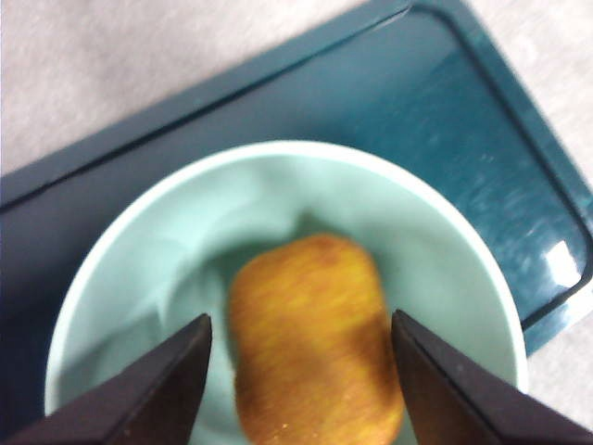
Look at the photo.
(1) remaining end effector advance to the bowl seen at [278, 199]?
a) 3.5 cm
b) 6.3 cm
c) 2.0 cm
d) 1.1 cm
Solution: a
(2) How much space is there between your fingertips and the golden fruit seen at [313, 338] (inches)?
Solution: 0.3 in
